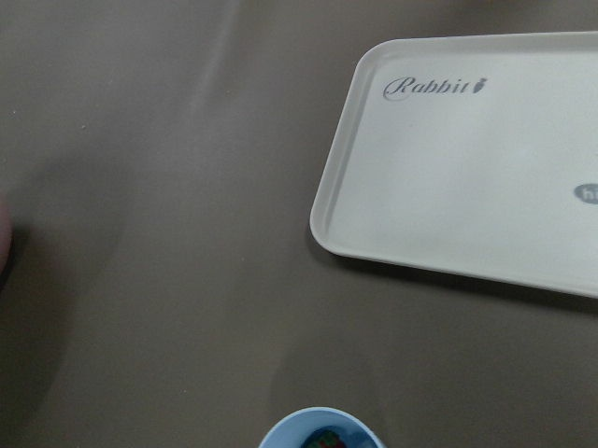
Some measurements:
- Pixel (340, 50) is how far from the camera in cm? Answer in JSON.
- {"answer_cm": 44.7}
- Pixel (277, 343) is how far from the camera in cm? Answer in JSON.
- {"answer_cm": 33.5}
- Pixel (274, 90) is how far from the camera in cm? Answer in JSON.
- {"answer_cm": 45.4}
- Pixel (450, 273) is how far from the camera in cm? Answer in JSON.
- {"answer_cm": 30.9}
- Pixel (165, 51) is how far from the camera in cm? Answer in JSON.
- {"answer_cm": 54.7}
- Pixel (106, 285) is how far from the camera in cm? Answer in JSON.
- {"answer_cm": 41.6}
